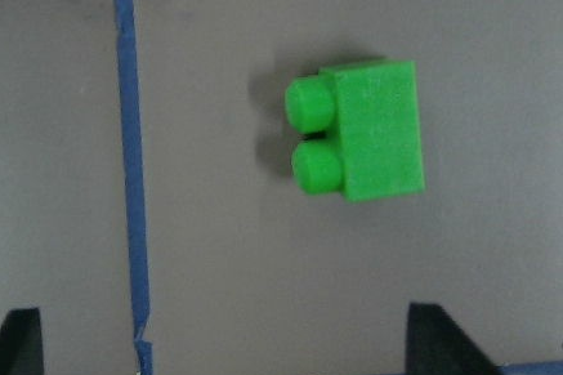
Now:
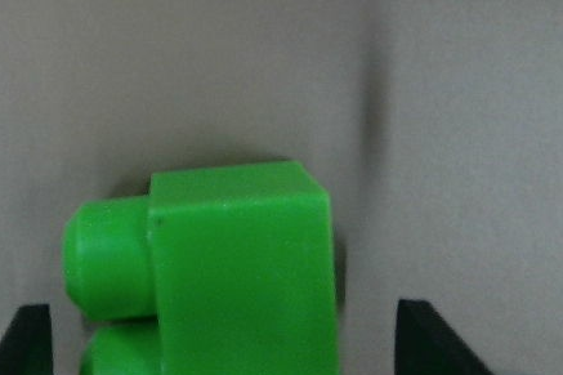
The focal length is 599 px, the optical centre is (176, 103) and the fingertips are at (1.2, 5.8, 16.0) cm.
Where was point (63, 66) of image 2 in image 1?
[275, 15]
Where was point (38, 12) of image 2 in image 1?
out of view
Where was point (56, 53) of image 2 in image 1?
[271, 9]
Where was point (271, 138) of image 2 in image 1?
[376, 45]
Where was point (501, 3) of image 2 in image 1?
out of view
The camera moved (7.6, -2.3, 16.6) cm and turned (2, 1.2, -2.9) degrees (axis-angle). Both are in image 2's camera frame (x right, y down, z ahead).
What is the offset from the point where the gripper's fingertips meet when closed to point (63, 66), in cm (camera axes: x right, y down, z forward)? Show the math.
In image 1: (275, 15)
Lens distortion: small
Without the rotation = (275, 15) rotated by (-2, -1.2, 2.9) degrees = (266, 41)
Parallax in x = 266 - 63 = 203 px
Pixels from centre = 266 - 176 = 90 px
Depth = (focal length · move right - pixels from centre · move ahead) / parallax = (599 · 7.6 - 90 · 16.6) / 203 = (4552.4 - 1494) / 203 = 3058.4 / 203 = 15.1 cm
Right of the camera = (x - centre x) · depth / focal length = (63 - 176) · 15.1 / 599 = -2.8 cm
Down from the camera = (y - centre y) · depth / focal length = (66 - 103) · 15.1 / 599 = -0.9 cm
Offset = (right, down, depth) - fingertips = (-2.8, -0.9, 15.1) - (1.2, 5.8, 16.0) = (-4.0, -6.7, -0.9) cm
Would the fingertips close on that exact spot? no
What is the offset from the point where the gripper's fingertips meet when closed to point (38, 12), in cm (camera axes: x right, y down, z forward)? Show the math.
In image 1: out of view, so can't triangulate
Estimated depth ≈ 14.9 cm
Right of the camera = (x - centre x) · depth / focal length = (38 - 176) · 14.9 / 599 = -3.4 cm
Down from the camera = (y - centre y) · depth / focal length = (12 - 103) · 14.9 / 599 = -2.3 cm
Offset = (right, down, depth) - fingertips = (-3.4, -2.3, 14.9) - (1.2, 5.8, 16.0) = (-4.6, -8.1, -1.1) cm
Would the fingertips close on that exact spot? no
